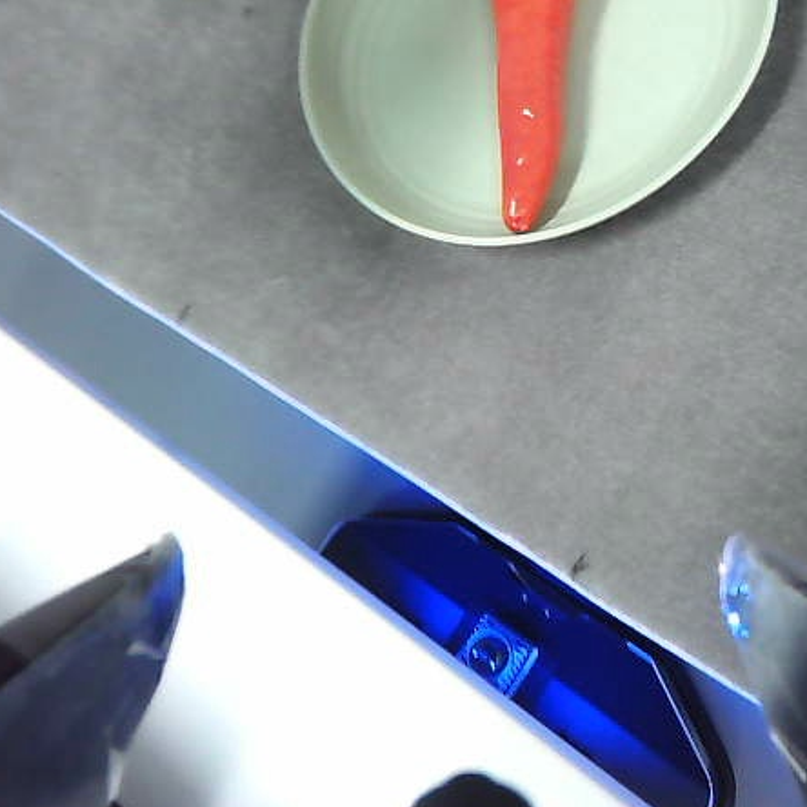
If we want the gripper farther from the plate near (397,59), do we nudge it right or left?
right

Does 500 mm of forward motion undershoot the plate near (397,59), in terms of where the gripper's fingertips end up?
no

